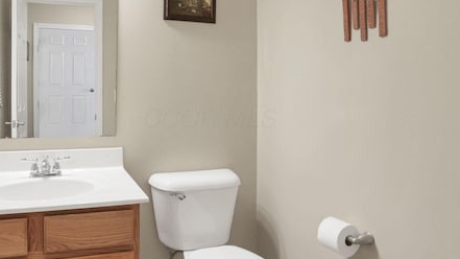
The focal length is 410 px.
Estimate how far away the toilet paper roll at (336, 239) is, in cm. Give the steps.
Edge pixels: (319, 224), (359, 247)
Real size ~ 18.1 cm
Size in pixels = sqrt((359 - 319)**2 + (247 - 224)**2) = 46 px
Depth = focal length * real size / size in pixels = 410 * 18.1 / 46 = 161.3 cm
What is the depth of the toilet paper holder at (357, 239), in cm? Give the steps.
Edge pixels: (344, 240), (375, 239)
Real size ~ 11.8 cm
Size in pixels = sqrt((375 - 344)**2 + (240 - 239)**2) = 31 px
Depth = focal length * real size / size in pixels = 410 * 11.8 / 31 = 156.1 cm
